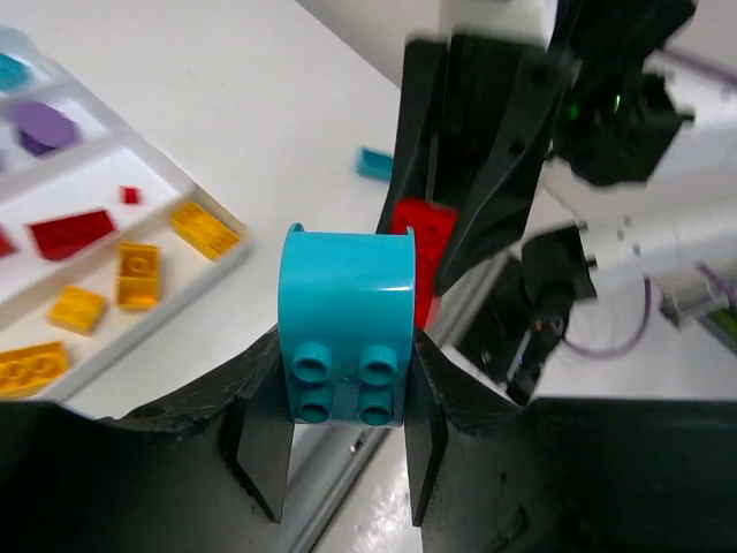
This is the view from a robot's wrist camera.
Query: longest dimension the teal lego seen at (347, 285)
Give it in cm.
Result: 5.4cm
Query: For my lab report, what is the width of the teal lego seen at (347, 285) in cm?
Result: 3.3cm
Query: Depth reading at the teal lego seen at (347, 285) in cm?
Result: 10.9cm
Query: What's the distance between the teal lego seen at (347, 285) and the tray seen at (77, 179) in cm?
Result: 44.8cm
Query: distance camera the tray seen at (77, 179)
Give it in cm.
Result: 44.2cm
